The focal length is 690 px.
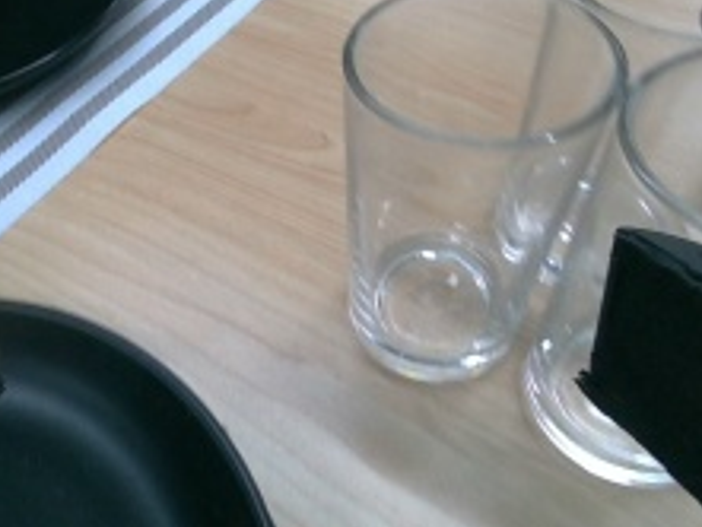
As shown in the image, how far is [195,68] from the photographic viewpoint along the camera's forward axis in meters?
0.329

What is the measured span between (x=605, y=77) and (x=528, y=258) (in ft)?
0.152

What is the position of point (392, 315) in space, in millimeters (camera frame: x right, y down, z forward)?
(11, 15, 210)

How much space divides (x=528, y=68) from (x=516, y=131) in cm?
2.6

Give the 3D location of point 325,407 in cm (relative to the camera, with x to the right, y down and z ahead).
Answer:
(-0.9, 4.7, 22.9)

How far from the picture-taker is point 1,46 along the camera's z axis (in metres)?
0.330

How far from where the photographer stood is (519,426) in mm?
228

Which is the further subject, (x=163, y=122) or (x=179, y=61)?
(x=179, y=61)

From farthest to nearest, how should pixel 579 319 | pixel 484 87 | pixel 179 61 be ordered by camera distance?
pixel 179 61 > pixel 484 87 > pixel 579 319

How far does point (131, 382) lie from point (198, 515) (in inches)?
1.65

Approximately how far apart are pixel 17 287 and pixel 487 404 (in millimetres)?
176

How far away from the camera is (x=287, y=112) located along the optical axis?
311 mm

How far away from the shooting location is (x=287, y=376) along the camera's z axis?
235 millimetres

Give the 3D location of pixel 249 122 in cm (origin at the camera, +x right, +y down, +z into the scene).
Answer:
(-4.6, -6.4, 30.7)

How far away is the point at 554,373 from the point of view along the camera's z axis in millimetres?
208

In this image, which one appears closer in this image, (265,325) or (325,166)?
(265,325)

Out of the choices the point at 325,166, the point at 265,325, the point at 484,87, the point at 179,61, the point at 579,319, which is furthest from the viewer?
the point at 179,61

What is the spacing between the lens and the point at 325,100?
316 mm

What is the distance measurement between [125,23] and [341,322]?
21.7 centimetres

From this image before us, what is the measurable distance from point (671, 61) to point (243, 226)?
0.525 ft

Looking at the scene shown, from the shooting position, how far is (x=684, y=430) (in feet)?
0.275

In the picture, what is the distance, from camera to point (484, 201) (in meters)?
0.160

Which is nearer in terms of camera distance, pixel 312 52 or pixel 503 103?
pixel 503 103
